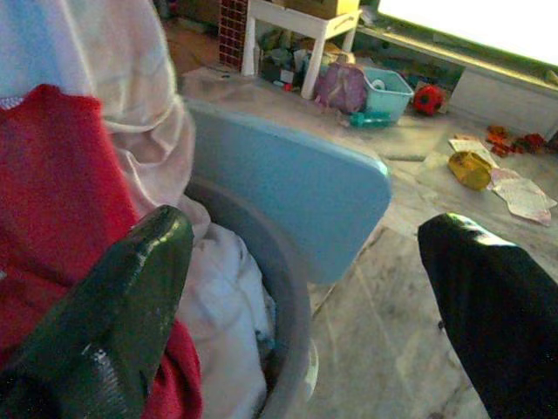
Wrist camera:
pixel column 243, row 188 distance from lens (cm) = 42.2
lens-to-pixel column 529, row 345 distance (cm) = 6.1
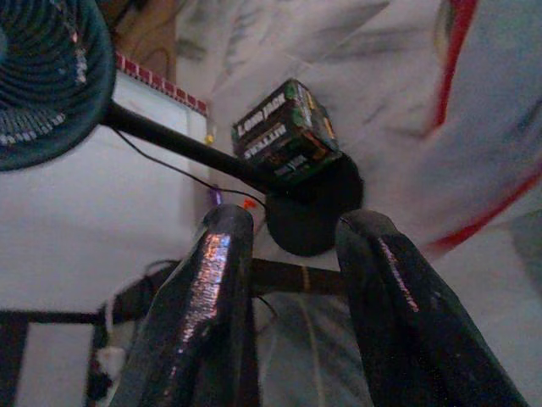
pixel column 45, row 36 distance from lens (cm) = 40.0
lens-to-fan at column 47, row 75 distance (cm) = 40.4
